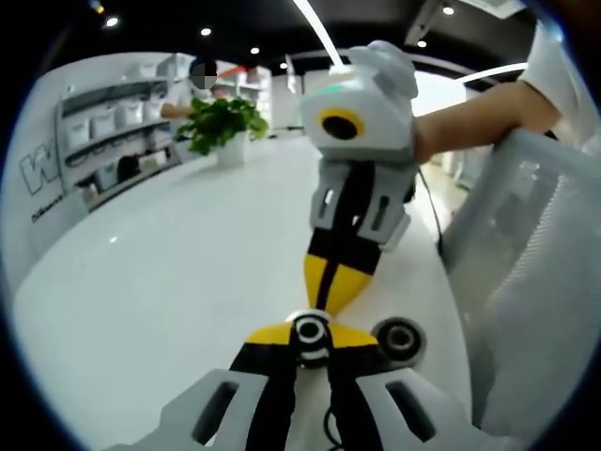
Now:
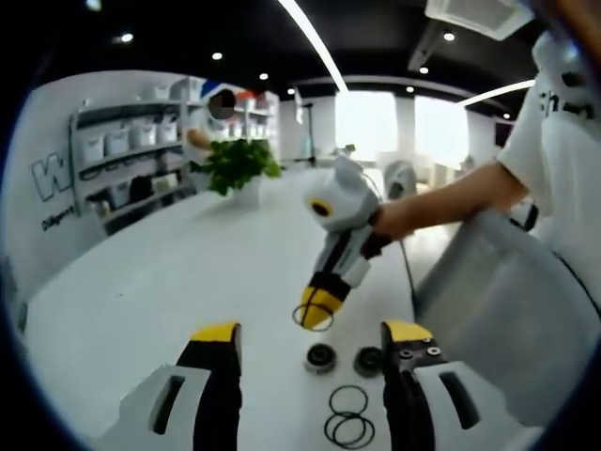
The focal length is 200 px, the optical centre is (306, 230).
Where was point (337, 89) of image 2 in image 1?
[331, 63]
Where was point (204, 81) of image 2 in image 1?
[193, 58]
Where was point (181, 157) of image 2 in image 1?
[169, 133]
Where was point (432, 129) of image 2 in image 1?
[429, 103]
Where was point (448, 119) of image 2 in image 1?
[446, 95]
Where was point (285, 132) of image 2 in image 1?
[278, 106]
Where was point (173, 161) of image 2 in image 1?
[161, 138]
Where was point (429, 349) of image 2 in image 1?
on the gripper
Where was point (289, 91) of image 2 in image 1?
[282, 66]
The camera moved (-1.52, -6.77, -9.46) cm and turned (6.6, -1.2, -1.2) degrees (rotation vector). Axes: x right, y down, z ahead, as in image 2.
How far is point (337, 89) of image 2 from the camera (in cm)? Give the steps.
Match in image 1: (331, 63)
Lens distortion: too large to triangulate
Estimated depth ~ 416.3 cm
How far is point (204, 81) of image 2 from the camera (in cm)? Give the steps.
Match in image 1: (193, 58)
Lens distortion: too large to triangulate
Estimated depth ~ 229.2 cm
